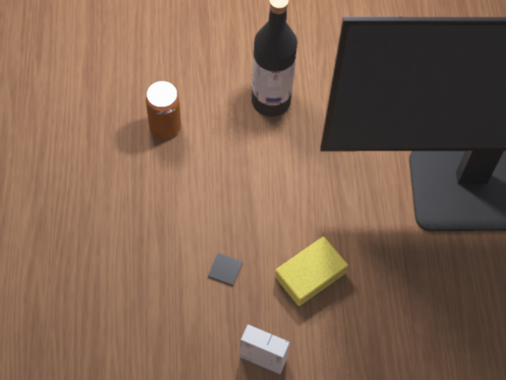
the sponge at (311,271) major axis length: 0.11 meters
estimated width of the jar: 0.06 meters
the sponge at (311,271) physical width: 0.08 meters
